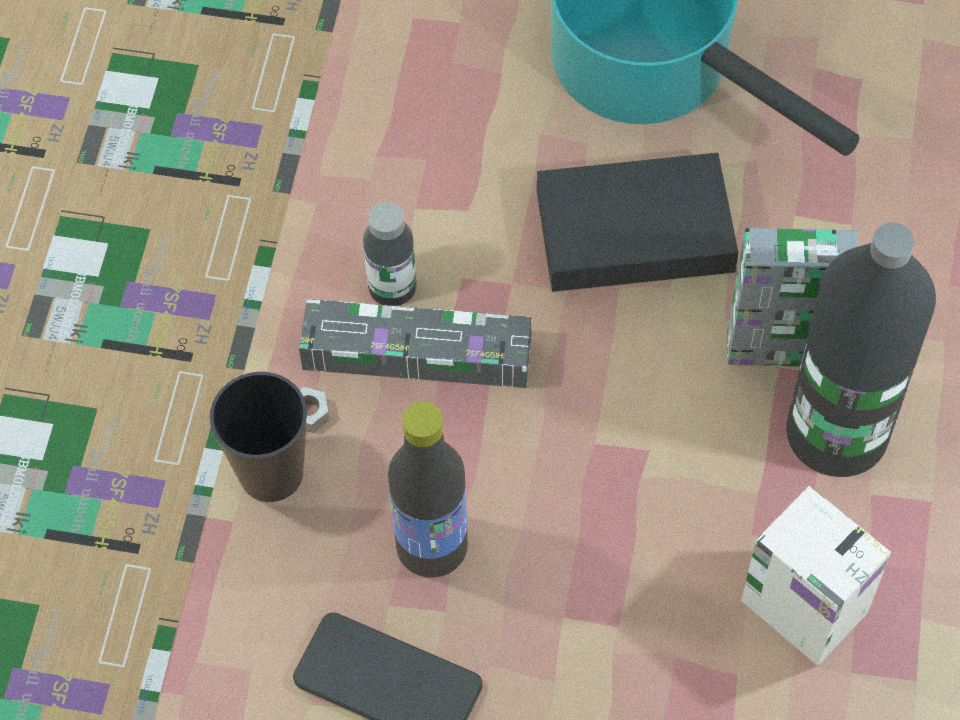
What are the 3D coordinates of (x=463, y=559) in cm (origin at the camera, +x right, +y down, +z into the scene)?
(-1.4, 16.6, 181.7)

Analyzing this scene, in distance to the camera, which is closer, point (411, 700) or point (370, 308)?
point (411, 700)

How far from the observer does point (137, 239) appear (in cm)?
280.0

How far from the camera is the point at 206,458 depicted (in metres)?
2.650

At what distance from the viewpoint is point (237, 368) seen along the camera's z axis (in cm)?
270.9

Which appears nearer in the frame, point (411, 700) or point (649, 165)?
point (411, 700)

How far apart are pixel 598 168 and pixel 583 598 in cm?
40.2

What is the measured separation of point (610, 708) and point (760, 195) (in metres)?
0.510

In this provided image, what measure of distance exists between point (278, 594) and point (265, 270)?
102.4 cm

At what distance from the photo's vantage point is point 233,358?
271.6 centimetres

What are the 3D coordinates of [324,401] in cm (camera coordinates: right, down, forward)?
(-13.3, 3.6, 187.1)

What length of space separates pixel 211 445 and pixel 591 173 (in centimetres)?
86.4

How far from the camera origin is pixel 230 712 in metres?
1.757

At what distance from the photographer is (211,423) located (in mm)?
1760

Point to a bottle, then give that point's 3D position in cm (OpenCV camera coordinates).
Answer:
(389,256), at (-7.7, -8.8, 186.2)

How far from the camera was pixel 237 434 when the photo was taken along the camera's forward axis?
182.8 cm

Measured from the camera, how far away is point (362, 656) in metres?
1.770

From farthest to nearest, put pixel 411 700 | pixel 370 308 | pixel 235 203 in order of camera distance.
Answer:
pixel 235 203, pixel 370 308, pixel 411 700
